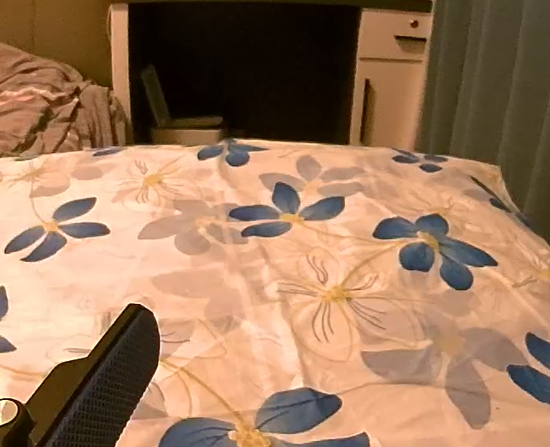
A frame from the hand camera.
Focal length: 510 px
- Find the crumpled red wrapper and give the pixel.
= no crumpled red wrapper in this image
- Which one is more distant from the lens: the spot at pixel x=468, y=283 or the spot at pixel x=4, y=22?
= spot at pixel x=4, y=22
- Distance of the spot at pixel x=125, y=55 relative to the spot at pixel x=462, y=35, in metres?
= 0.93
